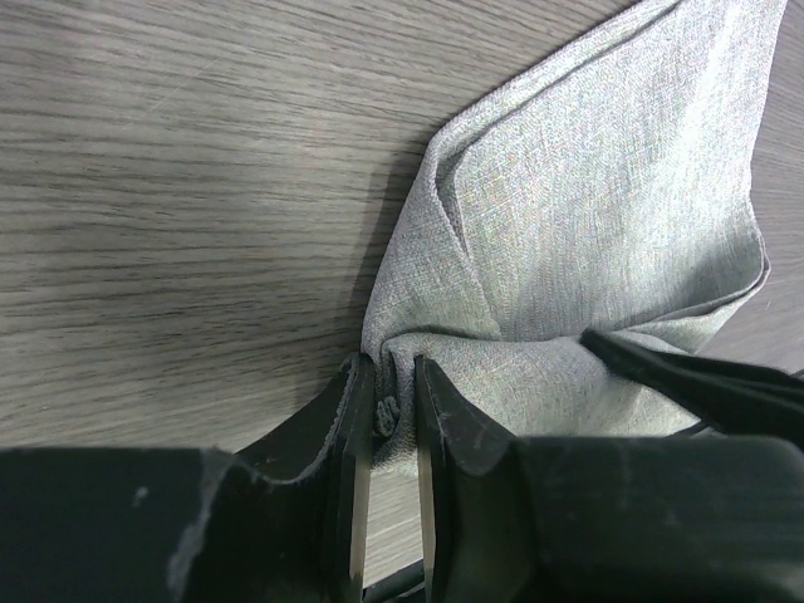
The left/right gap between the gripper fingers and the light grey napkin @ (x=579, y=201) measures 7 cm to the right.
The depth at the light grey napkin @ (x=579, y=201) is 18 cm.
